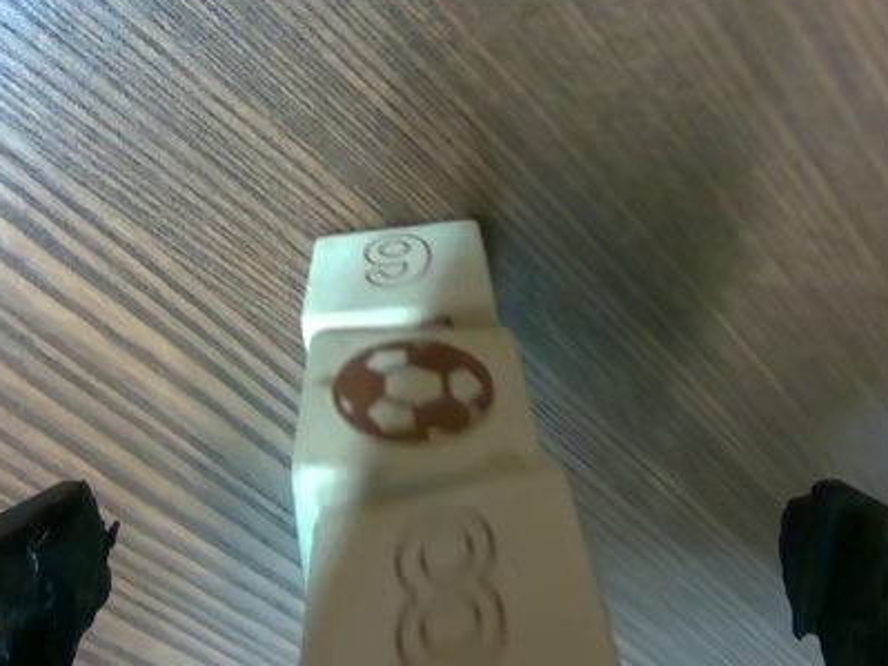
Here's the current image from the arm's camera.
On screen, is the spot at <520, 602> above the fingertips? No.
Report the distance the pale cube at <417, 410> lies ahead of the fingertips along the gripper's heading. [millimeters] 5 mm in the pointing direction.
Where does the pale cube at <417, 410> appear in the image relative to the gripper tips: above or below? The pale cube at <417, 410> appears above the gripper tips in the image.
